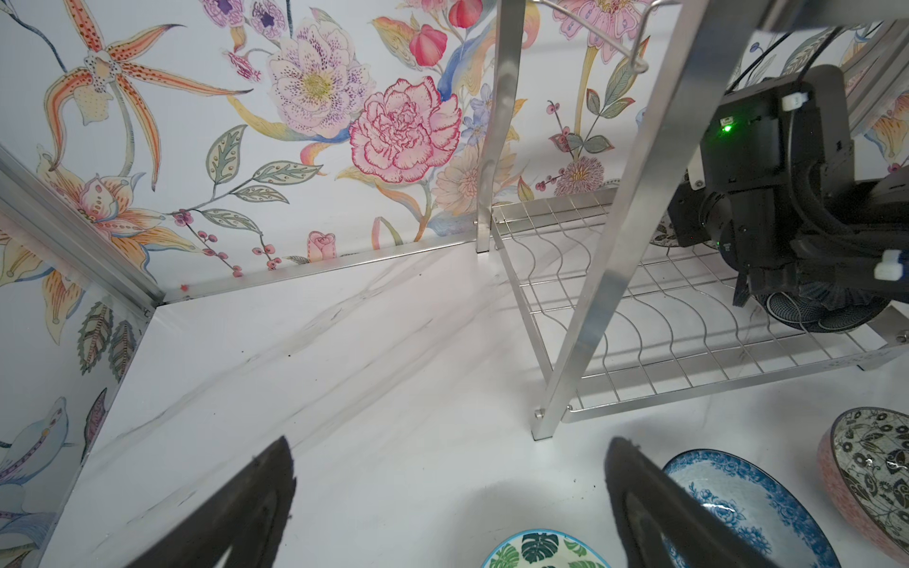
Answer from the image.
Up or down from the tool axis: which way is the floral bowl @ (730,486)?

down

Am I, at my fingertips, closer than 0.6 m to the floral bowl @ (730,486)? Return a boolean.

true

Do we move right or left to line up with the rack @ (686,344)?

right

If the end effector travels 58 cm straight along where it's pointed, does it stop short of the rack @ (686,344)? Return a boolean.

false

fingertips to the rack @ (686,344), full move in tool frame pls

right by 0.293 m, then down by 0.157 m, then forward by 0.249 m

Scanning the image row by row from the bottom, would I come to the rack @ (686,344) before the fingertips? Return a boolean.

false

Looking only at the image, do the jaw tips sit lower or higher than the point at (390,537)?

higher

